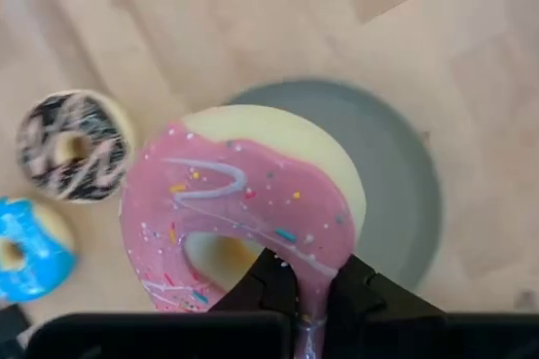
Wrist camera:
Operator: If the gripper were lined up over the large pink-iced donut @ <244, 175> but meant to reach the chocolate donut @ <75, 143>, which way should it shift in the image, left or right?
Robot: Left.
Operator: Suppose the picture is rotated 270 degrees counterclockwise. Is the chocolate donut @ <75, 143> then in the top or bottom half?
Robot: Top.
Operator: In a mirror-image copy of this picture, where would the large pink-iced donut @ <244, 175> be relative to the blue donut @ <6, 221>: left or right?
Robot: Left.
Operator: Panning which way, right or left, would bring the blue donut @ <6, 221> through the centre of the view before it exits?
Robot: Left.
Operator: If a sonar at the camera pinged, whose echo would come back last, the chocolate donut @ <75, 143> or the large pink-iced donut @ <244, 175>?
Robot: The chocolate donut.
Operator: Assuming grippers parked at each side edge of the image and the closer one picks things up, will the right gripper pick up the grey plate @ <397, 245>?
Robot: Yes.
